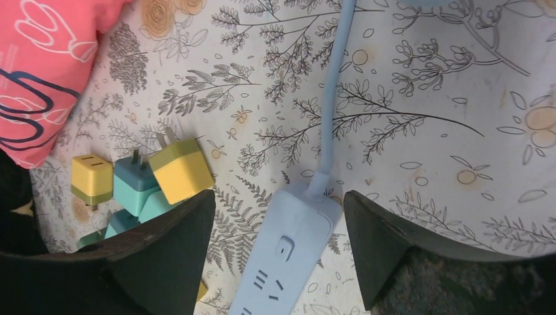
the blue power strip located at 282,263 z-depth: 19.3 centimeters
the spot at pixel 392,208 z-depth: 17.7 centimeters
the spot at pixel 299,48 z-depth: 18.3 centimeters
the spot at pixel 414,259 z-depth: 7.0 centimeters
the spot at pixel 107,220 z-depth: 34.6 centimeters
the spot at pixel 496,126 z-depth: 14.3 centimeters
